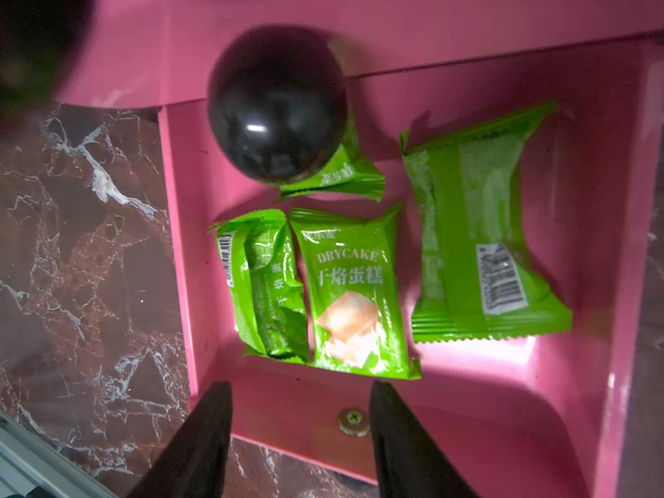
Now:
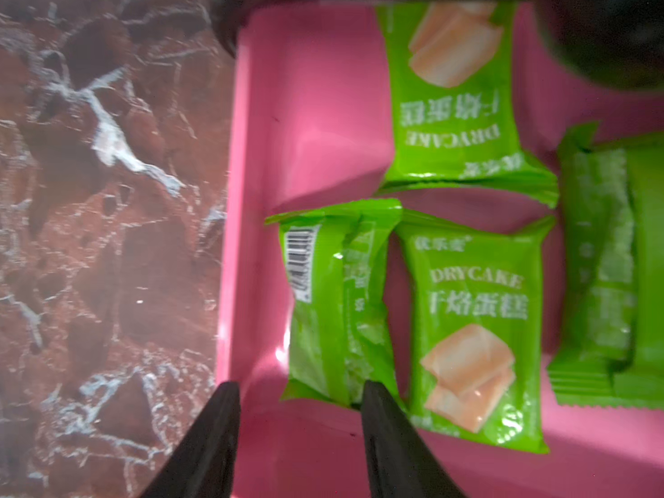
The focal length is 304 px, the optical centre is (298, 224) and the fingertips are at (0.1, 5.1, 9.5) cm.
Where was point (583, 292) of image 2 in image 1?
[419, 259]
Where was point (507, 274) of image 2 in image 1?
[367, 251]
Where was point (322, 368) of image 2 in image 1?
[250, 334]
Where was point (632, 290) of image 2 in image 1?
[440, 256]
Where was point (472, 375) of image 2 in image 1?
[354, 327]
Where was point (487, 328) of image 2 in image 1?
[359, 293]
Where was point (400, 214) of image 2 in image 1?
[284, 217]
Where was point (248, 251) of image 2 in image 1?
[200, 254]
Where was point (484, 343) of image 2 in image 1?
[359, 303]
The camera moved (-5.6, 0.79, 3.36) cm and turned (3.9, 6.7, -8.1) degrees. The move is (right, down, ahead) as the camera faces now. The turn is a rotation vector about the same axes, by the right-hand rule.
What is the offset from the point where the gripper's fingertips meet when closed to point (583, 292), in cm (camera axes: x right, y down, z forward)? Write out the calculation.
Same point in image 1: (419, 259)
Lens distortion: small
Corrected for the turn = (419, 259) rotated by (-3.9, -6.7, 8.1) degrees = (373, 292)
Shift in x = 373 - 583 = -210 px
Pixels from centre = 373 - 298 = 75 px
Depth = (focal length · move right - pixels from centre · move ahead) / shift = (304 · (-5.6) - 75 · 3.36) / (-210) = (-1702.4 - 252) / (-210) = -1954.4 / (-210) = 9.3 cm
Right of the camera = (x - centre x) · depth / focal length = (583 - 298) · 9.3 / 304 = 8.7 cm
Down from the camera = (y - centre y) · depth / focal length = (292 - 224) · 9.3 / 304 = 2.1 cm
Offset = (right, down, depth) - fingertips = (8.7, 2.1, 9.3) - (0.1, 5.1, 9.5) = (8.6, -3.0, -0.2) cm
Between the fingers? no
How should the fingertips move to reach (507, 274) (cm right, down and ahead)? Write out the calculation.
Same point in image 1: (367, 251)
Lens distortion: small
Corrected for the turn = (367, 251) rotated by (-3.9, -6.7, 8.1) degrees = (325, 278)
Shift in x = 325 - 507 = -182 px
Pixels from centre = 325 - 298 = 27 px
Depth = (focal length · move right - pixels from centre · move ahead) / shift = (304 · (-5.6) - 27 · 3.36) / (-182) = (-1702.4 - 90.72) / (-182) = -1793.12 / (-182) = 9.9 cm
Right of the camera = (x - centre x) · depth / focal length = (507 - 298) · 9.9 / 304 = 6.8 cm
Down from the camera = (y - centre y) · depth / focal length = (274 - 224) · 9.9 / 304 = 1.6 cm
Offset = (right, down, depth) - fingertips = (6.8, 1.6, 9.9) - (0.1, 5.1, 9.5) = (6.7, -3.5, 0.4) cm
Between the fingers? no
